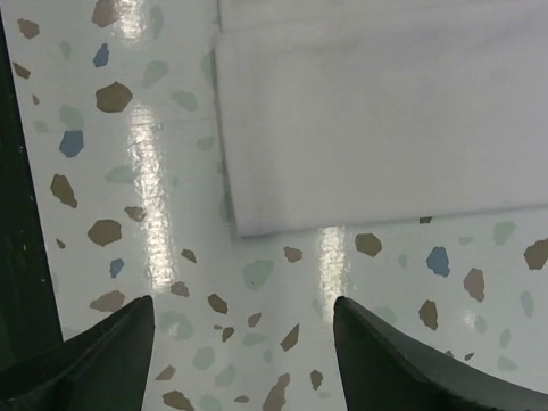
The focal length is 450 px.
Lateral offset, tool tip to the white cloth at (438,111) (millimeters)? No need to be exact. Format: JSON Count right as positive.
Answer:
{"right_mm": 101}
